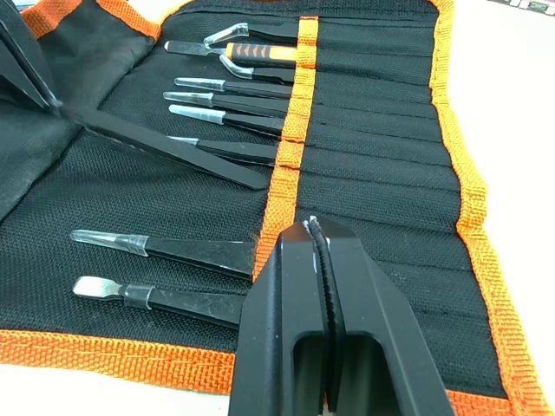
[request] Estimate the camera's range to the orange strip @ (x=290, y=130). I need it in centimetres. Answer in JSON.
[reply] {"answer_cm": 14.0}
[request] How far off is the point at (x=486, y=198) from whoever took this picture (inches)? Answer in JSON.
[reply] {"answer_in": 4.7}
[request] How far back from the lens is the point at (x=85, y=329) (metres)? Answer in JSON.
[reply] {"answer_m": 0.091}
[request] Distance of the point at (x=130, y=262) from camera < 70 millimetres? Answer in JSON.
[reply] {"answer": false}
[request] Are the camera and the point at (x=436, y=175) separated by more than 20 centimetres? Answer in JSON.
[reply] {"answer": false}
